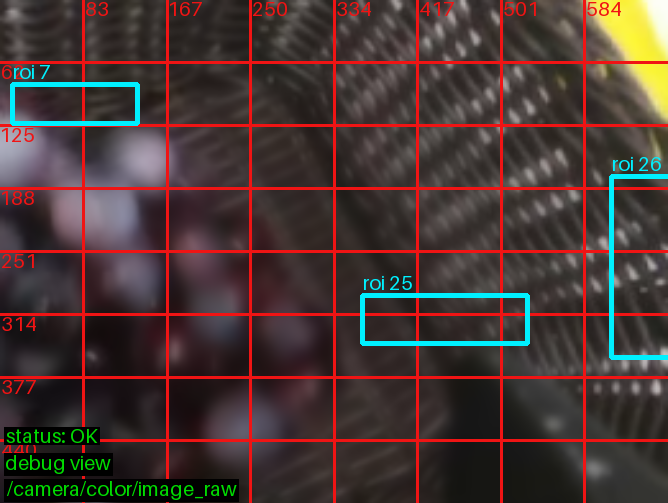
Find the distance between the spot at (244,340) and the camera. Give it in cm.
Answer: Roughly 30.4 cm from the viewpoint.
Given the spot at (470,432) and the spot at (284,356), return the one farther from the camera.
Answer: It's the spot at (284,356).
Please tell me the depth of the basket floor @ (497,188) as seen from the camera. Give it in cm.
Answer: Close to 30.8 cm.
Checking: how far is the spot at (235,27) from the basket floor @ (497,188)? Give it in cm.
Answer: About 9.4 cm apart.
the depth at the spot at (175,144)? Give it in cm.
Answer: Roughly 32.9 cm.
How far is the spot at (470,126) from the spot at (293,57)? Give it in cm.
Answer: 6.9 cm
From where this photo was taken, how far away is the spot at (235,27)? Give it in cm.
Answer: Approximately 33.4 cm.
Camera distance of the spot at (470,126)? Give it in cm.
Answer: Around 30.7 cm.
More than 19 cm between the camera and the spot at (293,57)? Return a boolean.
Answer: true
